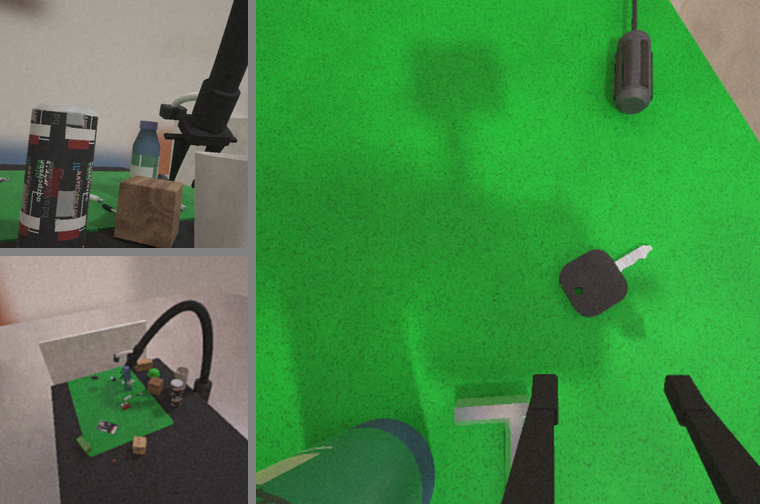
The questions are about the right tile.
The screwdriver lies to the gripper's right.
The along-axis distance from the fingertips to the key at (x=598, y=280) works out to 4.1 cm.
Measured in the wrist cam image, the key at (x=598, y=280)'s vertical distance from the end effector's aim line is 2.4 cm up.
